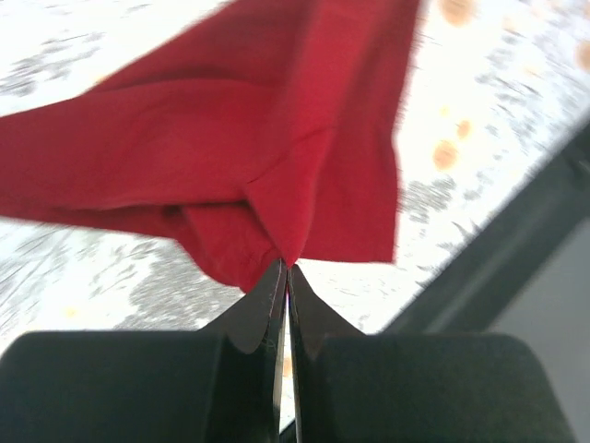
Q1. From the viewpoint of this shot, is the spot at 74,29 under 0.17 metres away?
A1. no

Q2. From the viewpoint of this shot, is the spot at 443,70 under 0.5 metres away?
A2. yes

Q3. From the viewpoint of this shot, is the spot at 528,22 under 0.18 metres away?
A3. no

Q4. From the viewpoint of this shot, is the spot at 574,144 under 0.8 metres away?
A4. yes

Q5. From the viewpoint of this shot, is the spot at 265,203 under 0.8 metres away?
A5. yes

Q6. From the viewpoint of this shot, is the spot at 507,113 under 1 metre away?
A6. yes

